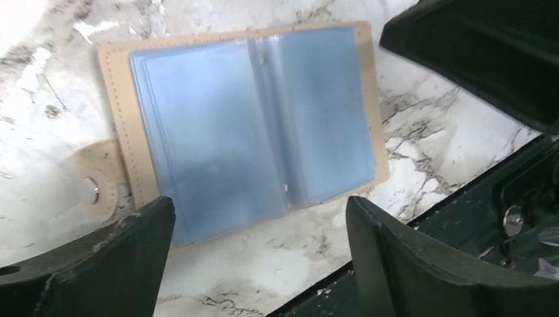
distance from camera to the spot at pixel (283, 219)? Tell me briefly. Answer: Its depth is about 21.3 centimeters.
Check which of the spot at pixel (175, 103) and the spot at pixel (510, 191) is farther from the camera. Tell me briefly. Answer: The spot at pixel (510, 191) is more distant.
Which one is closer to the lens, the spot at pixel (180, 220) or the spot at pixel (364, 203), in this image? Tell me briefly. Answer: Going with the spot at pixel (364, 203).
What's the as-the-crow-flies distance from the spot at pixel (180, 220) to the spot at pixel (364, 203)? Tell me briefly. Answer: roughly 9.4 centimeters
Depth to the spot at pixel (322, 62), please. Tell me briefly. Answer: Maybe 21.3 centimeters.
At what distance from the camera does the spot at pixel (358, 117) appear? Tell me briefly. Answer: 22.8 centimeters.
